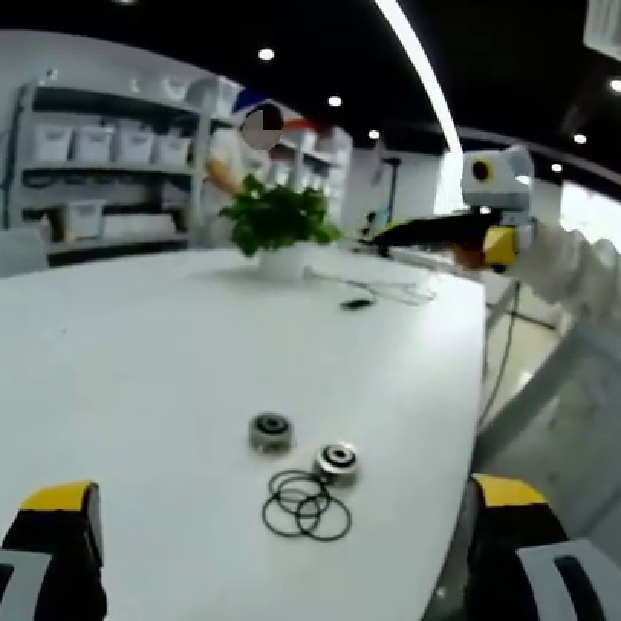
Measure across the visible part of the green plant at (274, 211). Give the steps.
True size ≈ 28.2 cm
Edge pixels: (229, 219), (326, 204)
Apparent size = √((326 − 229)² + (219 − 204)²) = 98 px
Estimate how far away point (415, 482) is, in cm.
25.8
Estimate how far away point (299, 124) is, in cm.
354.1
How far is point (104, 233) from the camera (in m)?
2.137
